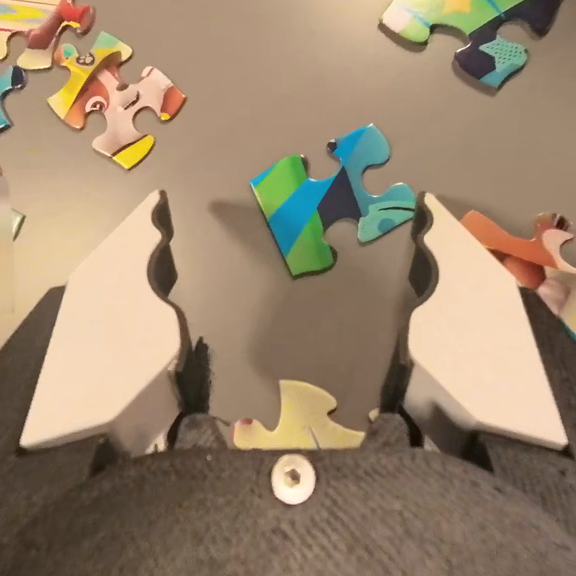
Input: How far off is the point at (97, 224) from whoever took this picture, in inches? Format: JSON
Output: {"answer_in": 6.7}
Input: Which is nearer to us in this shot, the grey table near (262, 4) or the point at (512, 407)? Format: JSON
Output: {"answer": "point at (512, 407)"}
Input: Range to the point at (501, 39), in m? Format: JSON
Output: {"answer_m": 0.134}
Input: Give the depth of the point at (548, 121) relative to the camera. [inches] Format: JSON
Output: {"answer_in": 5.3}
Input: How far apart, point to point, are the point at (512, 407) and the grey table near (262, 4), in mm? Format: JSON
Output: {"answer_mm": 181}
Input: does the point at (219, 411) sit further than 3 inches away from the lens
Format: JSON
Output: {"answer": true}
